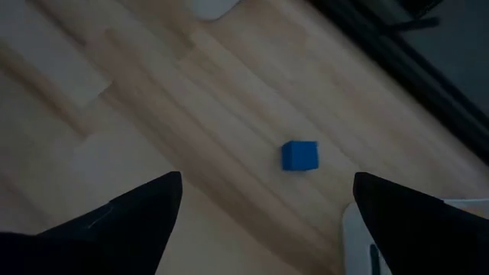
| side shift to align with the blue cube | Right 4 centimeters |
| depth of the blue cube | 26 centimeters |
